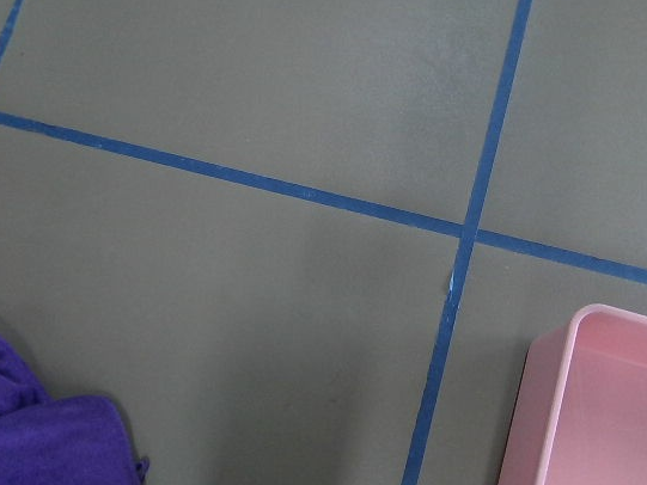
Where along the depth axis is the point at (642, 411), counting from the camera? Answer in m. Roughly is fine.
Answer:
It's 0.35 meters away.
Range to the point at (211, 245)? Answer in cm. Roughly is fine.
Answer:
The depth is 41 centimeters.
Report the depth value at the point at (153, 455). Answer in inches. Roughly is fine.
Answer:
The camera is 15 inches from the point at (153, 455).
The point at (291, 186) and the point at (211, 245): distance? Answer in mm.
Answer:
About 73 millimeters apart.
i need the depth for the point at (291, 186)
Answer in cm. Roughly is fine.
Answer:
Approximately 41 centimeters.
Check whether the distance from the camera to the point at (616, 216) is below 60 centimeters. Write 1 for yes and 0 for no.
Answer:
1
